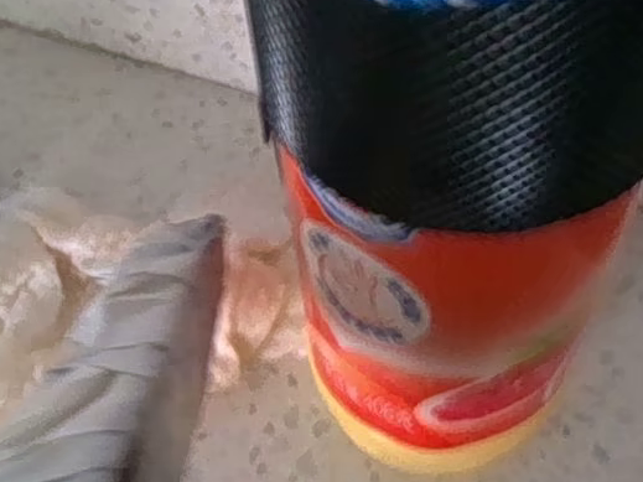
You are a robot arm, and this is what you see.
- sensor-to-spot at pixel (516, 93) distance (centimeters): 8.1
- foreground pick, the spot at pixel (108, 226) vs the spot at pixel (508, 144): spot at pixel (508, 144)
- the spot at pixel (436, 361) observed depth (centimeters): 12.4
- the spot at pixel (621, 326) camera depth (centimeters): 18.6
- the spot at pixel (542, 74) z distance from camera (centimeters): 7.9
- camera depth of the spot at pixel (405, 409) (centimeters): 14.3
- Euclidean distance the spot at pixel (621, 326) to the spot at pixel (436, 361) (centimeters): 8.1
